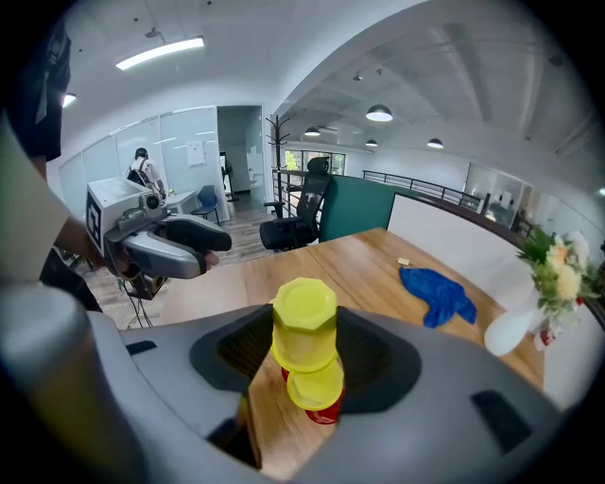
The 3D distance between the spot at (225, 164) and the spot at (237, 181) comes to 66.4 centimetres.
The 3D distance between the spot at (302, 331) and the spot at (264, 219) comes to 296.0 centimetres.
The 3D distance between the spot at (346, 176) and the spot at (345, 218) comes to 33.2 centimetres.
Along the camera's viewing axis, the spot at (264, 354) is 7.9 centimetres out.
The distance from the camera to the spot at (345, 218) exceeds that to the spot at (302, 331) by 100.0 centimetres.
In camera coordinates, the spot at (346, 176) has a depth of 102.3 centimetres.
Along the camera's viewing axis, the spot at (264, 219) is 288.5 centimetres out.
